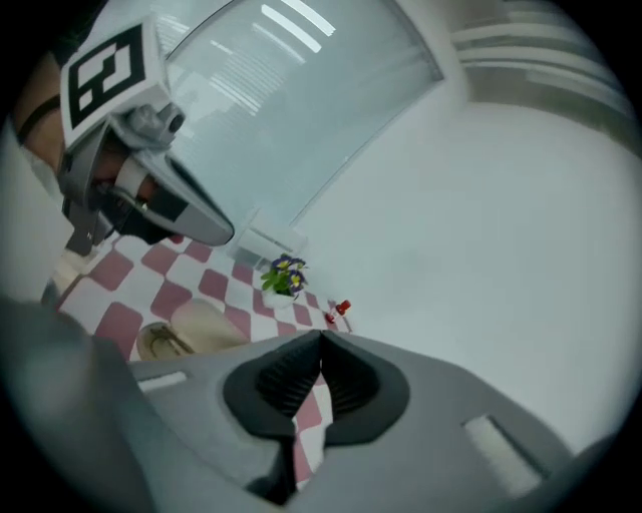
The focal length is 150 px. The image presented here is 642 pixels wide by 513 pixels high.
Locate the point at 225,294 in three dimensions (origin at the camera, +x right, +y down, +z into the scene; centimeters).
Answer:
(-22.8, 8.8, 31.5)

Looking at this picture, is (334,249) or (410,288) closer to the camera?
(410,288)

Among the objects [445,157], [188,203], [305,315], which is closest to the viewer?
[188,203]

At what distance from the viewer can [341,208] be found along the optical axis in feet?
2.95

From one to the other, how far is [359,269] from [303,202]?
46.9 cm

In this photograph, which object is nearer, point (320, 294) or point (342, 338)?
point (342, 338)

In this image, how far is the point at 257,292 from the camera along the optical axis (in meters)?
0.40

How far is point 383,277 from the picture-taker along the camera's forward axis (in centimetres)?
62.3

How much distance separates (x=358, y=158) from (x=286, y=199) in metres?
0.46

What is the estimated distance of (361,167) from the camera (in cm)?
76.8

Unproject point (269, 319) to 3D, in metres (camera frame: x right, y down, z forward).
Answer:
(-0.136, 0.161, 0.361)

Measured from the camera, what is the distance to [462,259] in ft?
1.38

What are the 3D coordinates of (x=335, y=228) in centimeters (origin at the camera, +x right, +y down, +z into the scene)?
(8.2, -17.4, 94.0)

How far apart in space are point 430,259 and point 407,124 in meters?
0.81

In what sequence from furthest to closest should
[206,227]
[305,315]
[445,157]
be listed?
[445,157]
[305,315]
[206,227]

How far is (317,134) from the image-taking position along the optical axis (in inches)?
24.72

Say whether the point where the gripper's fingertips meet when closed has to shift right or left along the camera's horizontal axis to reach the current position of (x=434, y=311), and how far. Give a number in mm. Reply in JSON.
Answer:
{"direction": "right", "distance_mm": 386}

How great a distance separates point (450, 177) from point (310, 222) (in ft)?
2.56

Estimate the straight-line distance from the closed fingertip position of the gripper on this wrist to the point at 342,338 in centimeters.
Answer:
2.3

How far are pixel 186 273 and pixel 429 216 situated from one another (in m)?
0.85

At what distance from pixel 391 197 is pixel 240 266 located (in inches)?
30.24

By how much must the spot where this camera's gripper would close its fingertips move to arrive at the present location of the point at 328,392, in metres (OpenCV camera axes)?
(0.021, 0.274, 0.185)

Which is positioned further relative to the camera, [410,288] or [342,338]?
[410,288]

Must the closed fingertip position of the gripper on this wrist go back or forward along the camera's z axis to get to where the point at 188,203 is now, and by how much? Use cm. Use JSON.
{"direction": "back", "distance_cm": 2.4}

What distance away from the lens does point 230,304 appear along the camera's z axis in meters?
0.31

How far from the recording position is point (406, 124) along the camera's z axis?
660mm

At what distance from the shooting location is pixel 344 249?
0.84 m
